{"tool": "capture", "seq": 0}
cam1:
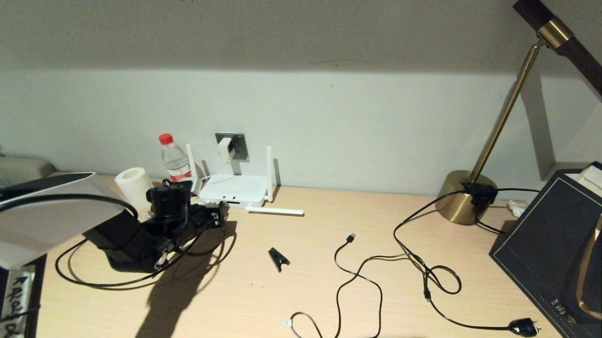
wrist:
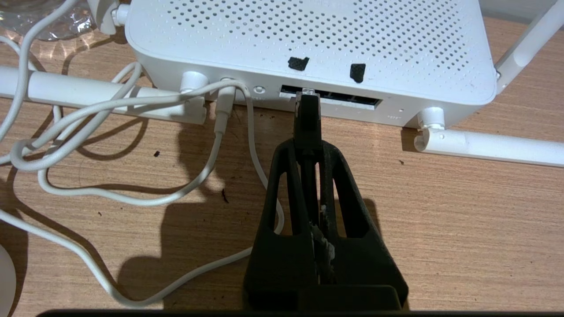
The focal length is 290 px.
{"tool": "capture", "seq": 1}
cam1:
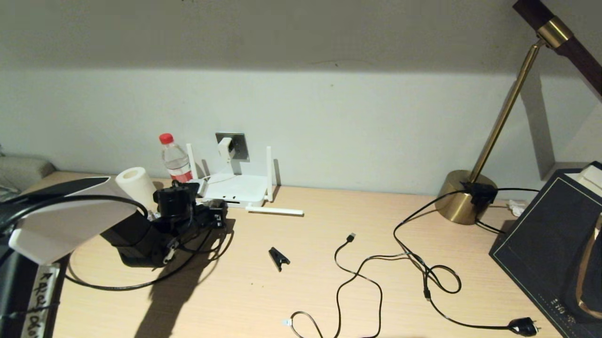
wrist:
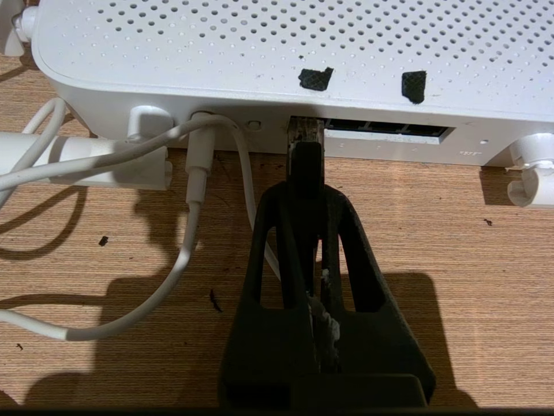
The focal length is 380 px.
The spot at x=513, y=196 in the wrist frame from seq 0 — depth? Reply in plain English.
Approximately 0.173 m.
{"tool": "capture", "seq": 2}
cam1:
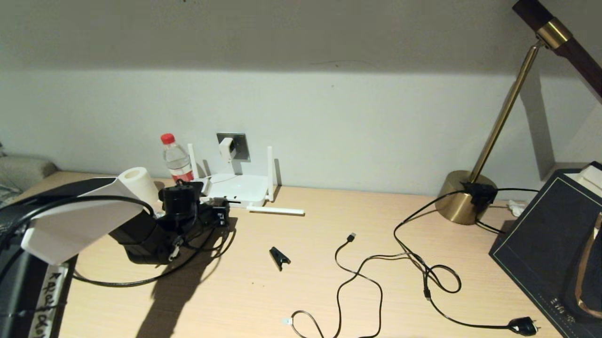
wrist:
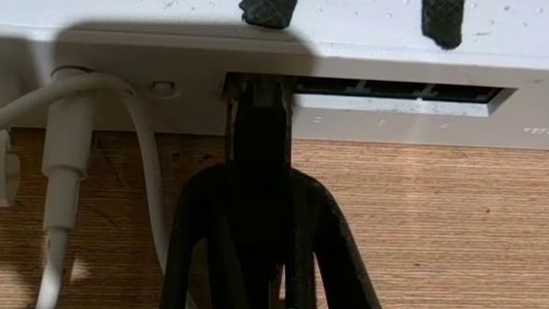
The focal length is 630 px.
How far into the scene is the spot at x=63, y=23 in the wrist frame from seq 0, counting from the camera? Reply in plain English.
Depth: 0.161 m.
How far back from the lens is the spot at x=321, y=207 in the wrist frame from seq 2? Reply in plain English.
The spot at x=321, y=207 in the wrist frame from seq 2 sits about 0.108 m away.
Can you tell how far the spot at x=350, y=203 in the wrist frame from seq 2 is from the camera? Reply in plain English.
Close to 0.138 m.
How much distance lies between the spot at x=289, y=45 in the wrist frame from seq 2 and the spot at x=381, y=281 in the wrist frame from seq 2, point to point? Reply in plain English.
Around 0.054 m, point to point.
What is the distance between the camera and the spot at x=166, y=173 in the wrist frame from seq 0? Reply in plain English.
Depth: 0.150 m.
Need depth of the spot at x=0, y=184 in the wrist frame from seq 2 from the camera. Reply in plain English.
Approximately 0.100 m.
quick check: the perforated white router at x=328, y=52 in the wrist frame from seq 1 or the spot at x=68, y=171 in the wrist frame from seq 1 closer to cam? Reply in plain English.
Pretty sure it's the spot at x=68, y=171 in the wrist frame from seq 1.
